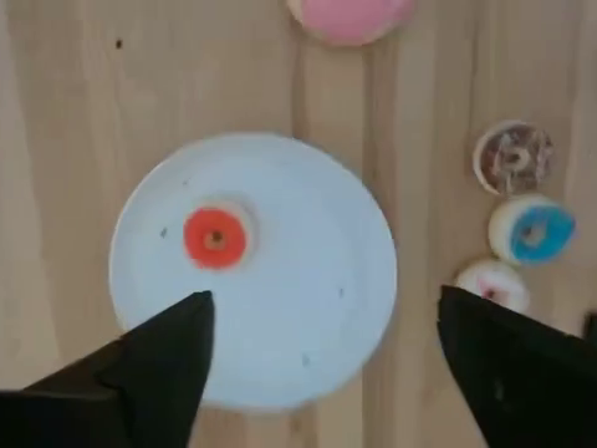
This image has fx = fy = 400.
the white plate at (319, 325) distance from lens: 30 centimetres
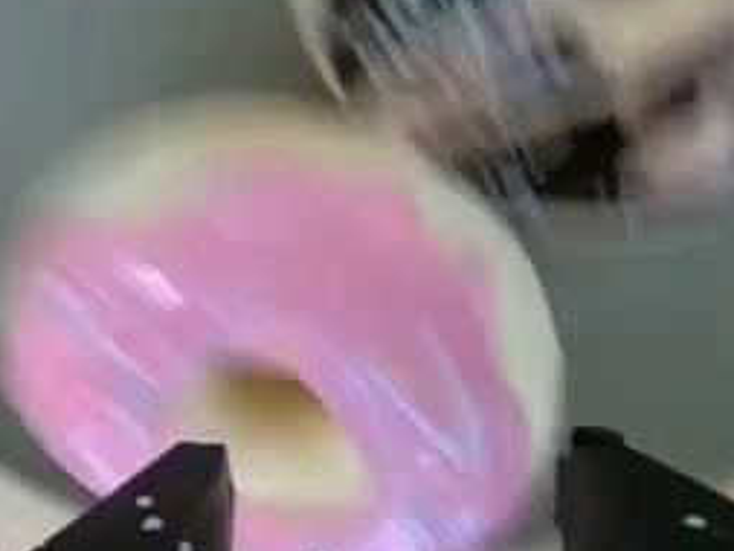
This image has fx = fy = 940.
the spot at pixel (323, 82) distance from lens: 14 centimetres
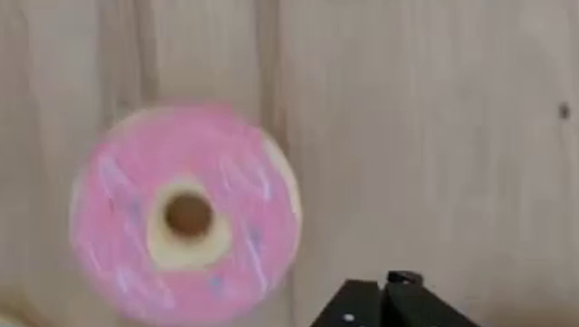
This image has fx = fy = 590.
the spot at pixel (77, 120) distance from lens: 22 centimetres
